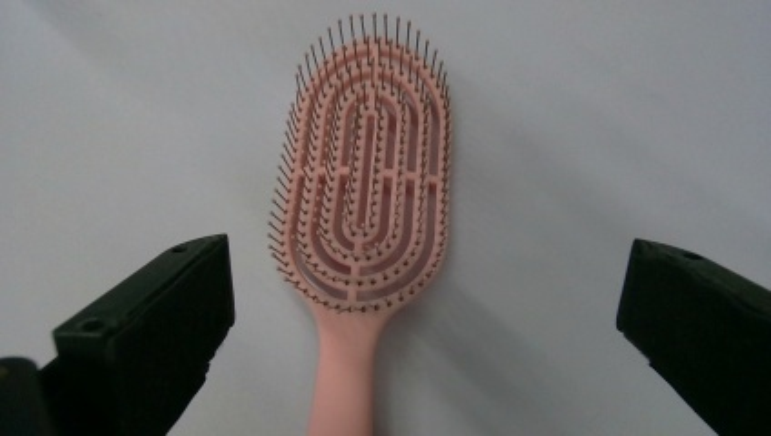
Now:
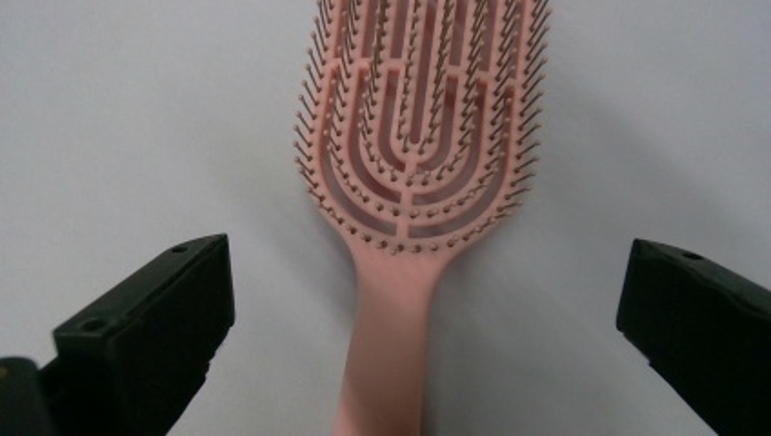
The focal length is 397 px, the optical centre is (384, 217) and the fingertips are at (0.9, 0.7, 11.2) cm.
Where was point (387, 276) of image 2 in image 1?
[341, 332]
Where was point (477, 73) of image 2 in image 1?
[405, 173]
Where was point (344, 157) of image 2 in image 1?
[308, 241]
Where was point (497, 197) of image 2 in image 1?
[426, 265]
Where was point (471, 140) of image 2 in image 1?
[403, 223]
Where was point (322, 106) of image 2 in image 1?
[292, 203]
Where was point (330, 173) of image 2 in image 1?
[297, 255]
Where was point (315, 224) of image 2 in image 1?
[287, 295]
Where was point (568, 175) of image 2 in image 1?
[482, 246]
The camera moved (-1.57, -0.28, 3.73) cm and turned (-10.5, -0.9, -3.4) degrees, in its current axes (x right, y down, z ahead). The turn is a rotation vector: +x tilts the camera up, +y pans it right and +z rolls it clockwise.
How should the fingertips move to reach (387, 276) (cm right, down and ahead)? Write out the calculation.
Match in image 1: (341, 332)
Lens distortion: small
With the camera's turn undone = (341, 332) rotated by (10.5, 0.9, 3.4) degrees = (344, 254)
Disparity in x = 344 - 387 = -43 px
Pixels from centre = 344 - 384 = -40 px
Depth = (focal length × move right - pixels from centre × move ahead) / disparity = (397 × (-1.57) - (-40) × 3.73) / (-43) = (-623.29 - (-149.2)) / (-43) = -474.09 / (-43) = 11.0 cm
Right of the camera = (x - centre x) × depth / focal length = (387 - 384) × 11.0 / 397 = 0.1 cm
Down from the camera = (y - centre y) × depth / focal length = (276 - 217) × 11.0 / 397 = 1.6 cm
Offset = (right, down, depth) - fingertips = (0.1, 1.6, 11.0) - (0.9, 0.7, 11.2) = (-0.8, 0.9, -0.2) cm
Would the fingertips close on that exact spot? yes
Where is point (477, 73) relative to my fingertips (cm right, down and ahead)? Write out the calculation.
Match in image 1: (405, 173)
Lens distortion: small
With the camera's turn undone = (405, 173) rotated by (10.5, 0.9, 3.4) degrees = (417, 99)
Disparity in x = 417 - 477 = -60 px
Pixels from centre = 417 - 384 = 33 px
Depth = (focal length × move right - pixels from centre × move ahead) / disparity = (397 × (-1.57) - 33 × 3.73) / (-60) = (-623.29 - 123.09) / (-60) = -746.38 / (-60) = 12.4 cm
Right of the camera = (x - centre x) × depth / focal length = (477 - 384) × 12.4 / 397 = 2.9 cm
Down from the camera = (y - centre y) × depth / focal length = (73 - 217) × 12.4 / 397 = -4.5 cm
Offset = (right, down, depth) - fingertips = (2.9, -4.5, 12.4) - (0.9, 0.7, 11.2) = (2.0, -5.2, 1.2) cm
Would the fingertips close on that exact spot? no
